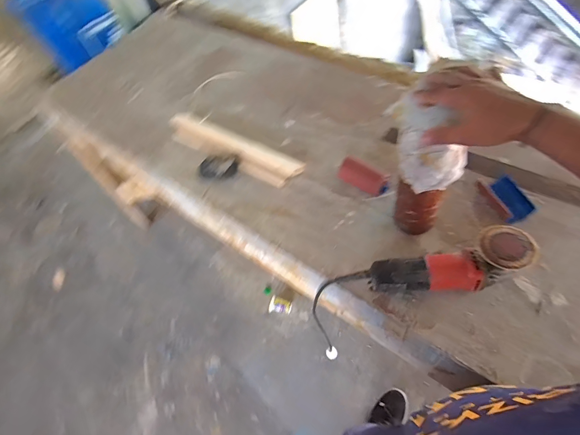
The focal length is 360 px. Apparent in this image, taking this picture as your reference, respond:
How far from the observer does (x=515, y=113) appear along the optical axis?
41.2cm

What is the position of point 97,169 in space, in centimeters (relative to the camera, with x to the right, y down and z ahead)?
(-79.6, -20.1, 147.3)

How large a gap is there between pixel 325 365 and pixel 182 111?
1023 millimetres

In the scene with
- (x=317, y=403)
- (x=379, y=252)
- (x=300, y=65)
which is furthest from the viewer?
(x=317, y=403)

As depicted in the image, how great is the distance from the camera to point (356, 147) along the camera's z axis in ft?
2.876

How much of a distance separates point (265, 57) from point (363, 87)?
324 millimetres

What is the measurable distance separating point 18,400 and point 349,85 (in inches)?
64.89

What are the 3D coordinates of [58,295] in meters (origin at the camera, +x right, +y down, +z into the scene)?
(-1.049, 0.353, 1.619)

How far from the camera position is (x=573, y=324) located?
0.596 metres

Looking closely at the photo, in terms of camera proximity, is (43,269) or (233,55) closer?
(233,55)

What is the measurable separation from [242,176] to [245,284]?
0.802 meters

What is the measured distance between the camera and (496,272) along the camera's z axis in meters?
0.604

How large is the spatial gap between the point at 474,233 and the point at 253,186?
0.493m

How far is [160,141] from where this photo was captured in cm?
100.8

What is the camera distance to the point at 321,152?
92.3 cm

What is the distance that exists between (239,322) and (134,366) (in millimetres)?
439

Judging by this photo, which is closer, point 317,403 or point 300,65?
point 300,65

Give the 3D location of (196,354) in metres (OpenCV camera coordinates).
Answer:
(-0.373, 0.550, 1.438)

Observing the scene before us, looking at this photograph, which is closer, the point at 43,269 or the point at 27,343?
the point at 27,343

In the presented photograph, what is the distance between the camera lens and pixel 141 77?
1.319 metres

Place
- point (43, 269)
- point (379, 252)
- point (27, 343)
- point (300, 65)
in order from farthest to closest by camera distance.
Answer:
point (43, 269), point (27, 343), point (300, 65), point (379, 252)

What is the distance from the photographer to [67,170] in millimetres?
2011

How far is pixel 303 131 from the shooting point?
958 mm
